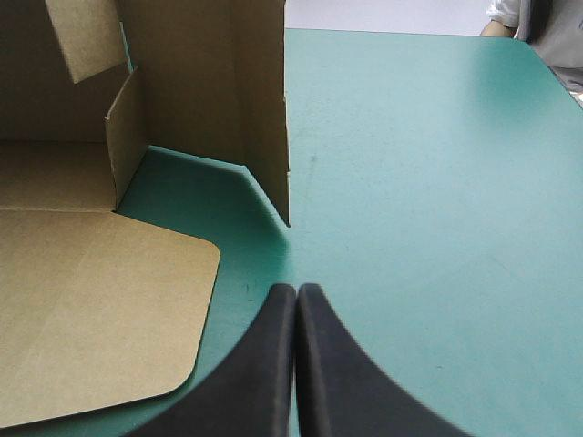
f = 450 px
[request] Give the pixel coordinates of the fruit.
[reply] not found
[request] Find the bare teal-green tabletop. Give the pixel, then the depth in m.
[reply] x=437, y=182, 0.421 meters
